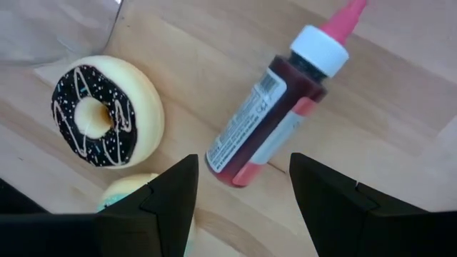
Aligning with the bottle near column 289, row 91. Lateral correction? Vertical correction? Answer in cm. Roughly is fine.
That's 2 cm right and 3 cm up.

Which direction and how far sideways to align the fingertips with the pink nozzle near column 338, row 28? Answer in cm. Roughly is fine.
My estimate is 4 cm right.

How much more must the gripper move forward for its fingers to be level with the pink nozzle near column 338, row 28? Answer in cm. Roughly is fine.
Looks like 3 cm.

As the gripper's camera sees it, which way, up or down, to aim at the pink nozzle near column 338, row 28?
In the picture, up.

